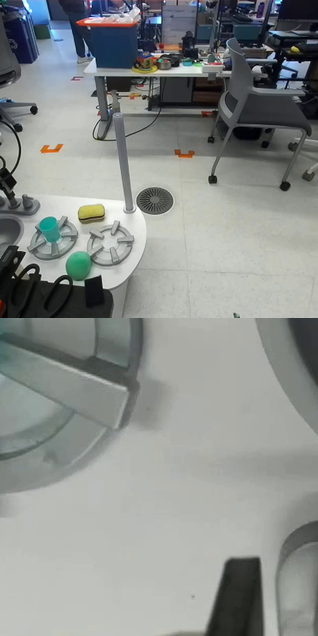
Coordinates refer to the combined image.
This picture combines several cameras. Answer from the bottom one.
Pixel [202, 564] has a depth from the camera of 304 mm.
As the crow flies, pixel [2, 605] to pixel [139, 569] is 63 mm.
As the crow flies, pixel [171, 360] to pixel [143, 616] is 107 mm.
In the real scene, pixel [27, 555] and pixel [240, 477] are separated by 95 mm, point to point.
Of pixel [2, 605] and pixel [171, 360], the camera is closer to pixel [171, 360].
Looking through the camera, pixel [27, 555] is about 325 mm away.
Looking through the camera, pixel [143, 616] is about 320 mm away.
